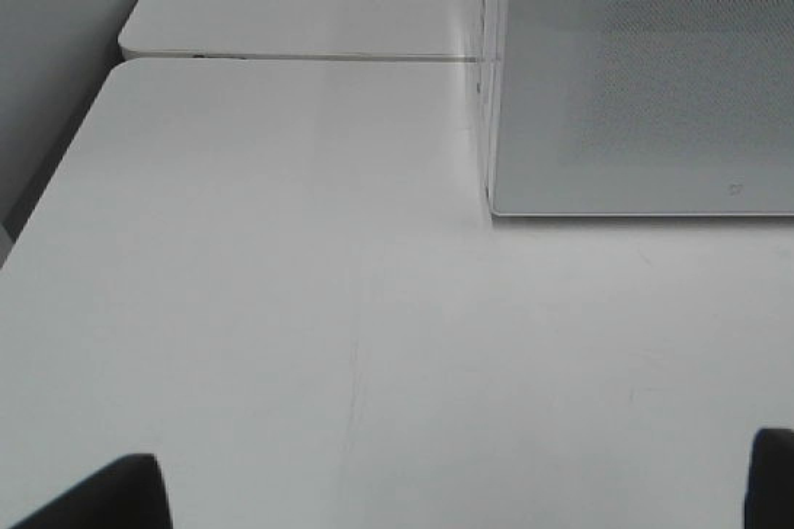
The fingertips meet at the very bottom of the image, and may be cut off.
Operator: If the gripper moves 20 cm in the direction it points, is it still short of the microwave at [626, 108], or not? (Y/N)
Robot: Y
Operator: Estimate the vertical offset, in the tool frame, from the end-effector axis to the microwave at [626, 108]. (in cm) Roughly is fine.
Robot: up 3 cm
Operator: The gripper needs to line up with the microwave at [626, 108]; what side-to-side move does that take? (in cm) Roughly is fine.
Robot: right 11 cm
